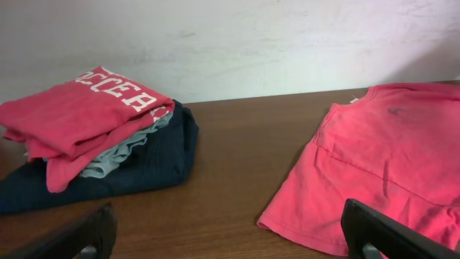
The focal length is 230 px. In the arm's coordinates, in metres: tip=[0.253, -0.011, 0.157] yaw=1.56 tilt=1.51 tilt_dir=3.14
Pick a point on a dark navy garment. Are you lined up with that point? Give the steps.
Dark navy garment: at (155, 168)
Spot straight below the gripper: below the picture
Error right in the picture: about -0.116 m
Error up in the picture: about 0.197 m
Picture right, in the arm's axes = (cos(yaw), sin(yaw)) = (cos(1.56), sin(1.56)) = (0.011, 1.000)
Picture up, in the arm's axes = (-sin(yaw), cos(yaw)) = (-1.000, 0.011)
Move = error right * picture right + error up * picture up = -0.116 * (0.011, 1.000) + 0.197 * (-1.000, 0.011) = (-0.198, -0.114) m
New position = tip + move = (0.253, -0.011) + (-0.198, -0.114) = (0.055, -0.125) m
Length of the move = sqrt((-0.198)^2 + (-0.114)^2) = 0.228 m
Lined up (within 0.02 m)? 0.228 >= 0.02, so no
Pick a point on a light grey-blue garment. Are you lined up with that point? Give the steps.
Light grey-blue garment: at (106, 162)
Spot straight below the gripper: below the picture
Error right in the picture: about -0.177 m
Error up in the picture: about 0.186 m
Picture right, in the arm's axes = (cos(yaw), sin(yaw)) = (cos(1.56), sin(1.56)) = (0.011, 1.000)
Picture up, in the arm's axes = (-sin(yaw), cos(yaw)) = (-1.000, 0.011)
Move = error right * picture right + error up * picture up = -0.177 * (0.011, 1.000) + 0.186 * (-1.000, 0.011) = (-0.188, -0.175) m
New position = tip + move = (0.253, -0.011) + (-0.188, -0.175) = (0.065, -0.186) m
Length of the move = sqrt((-0.188)^2 + (-0.175)^2) = 0.257 m
Lined up (within 0.02 m)? 0.257 >= 0.02, so no
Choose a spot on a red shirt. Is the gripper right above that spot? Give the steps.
Red shirt: at (379, 157)
Spot straight below the gripper: below the picture
Error right in the picture: about 0.233 m
Error up in the picture: about 0.242 m
Picture right, in the arm's axes = (cos(yaw), sin(yaw)) = (cos(1.56), sin(1.56)) = (0.011, 1.000)
Picture up, in the arm's axes = (-sin(yaw), cos(yaw)) = (-1.000, 0.011)
Move = error right * picture right + error up * picture up = 0.233 * (0.011, 1.000) + 0.242 * (-1.000, 0.011) = (-0.239, 0.236) m
New position = tip + move = (0.253, -0.011) + (-0.239, 0.236) = (0.014, 0.225) m
Length of the move = sqrt((-0.239)^2 + 0.236^2) = 0.336 m
Lined up (within 0.02 m)? 0.336 >= 0.02, so no
